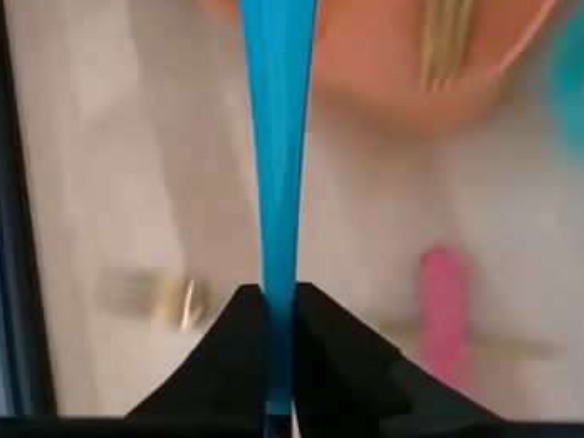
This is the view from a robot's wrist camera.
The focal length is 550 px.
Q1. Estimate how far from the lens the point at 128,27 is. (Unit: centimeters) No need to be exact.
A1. 34 cm.

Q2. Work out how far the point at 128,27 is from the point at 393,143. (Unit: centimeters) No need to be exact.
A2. 19 cm.

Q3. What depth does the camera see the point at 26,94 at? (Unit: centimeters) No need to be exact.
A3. 36 cm.

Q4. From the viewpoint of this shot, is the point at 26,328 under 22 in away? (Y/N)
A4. Y.

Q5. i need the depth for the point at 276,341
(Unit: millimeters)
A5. 91 mm.

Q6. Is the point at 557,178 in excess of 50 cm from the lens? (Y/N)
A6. N.

